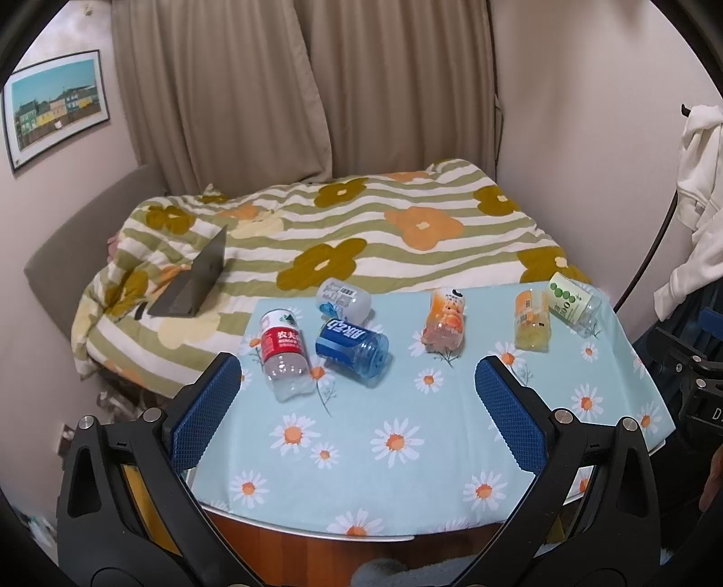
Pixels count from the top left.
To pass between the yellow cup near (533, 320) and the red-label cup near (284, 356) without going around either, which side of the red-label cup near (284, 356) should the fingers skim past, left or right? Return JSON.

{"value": "right"}

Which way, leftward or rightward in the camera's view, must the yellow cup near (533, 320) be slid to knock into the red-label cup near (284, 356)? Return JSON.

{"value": "leftward"}

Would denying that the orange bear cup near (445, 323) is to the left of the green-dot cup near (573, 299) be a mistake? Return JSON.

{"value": "yes"}

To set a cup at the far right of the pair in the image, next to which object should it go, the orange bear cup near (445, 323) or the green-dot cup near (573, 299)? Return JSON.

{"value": "the green-dot cup"}

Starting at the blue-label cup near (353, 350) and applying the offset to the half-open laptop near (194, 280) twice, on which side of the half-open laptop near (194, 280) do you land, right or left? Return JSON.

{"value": "left"}

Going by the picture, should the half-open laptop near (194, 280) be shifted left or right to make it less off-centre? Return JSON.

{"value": "right"}

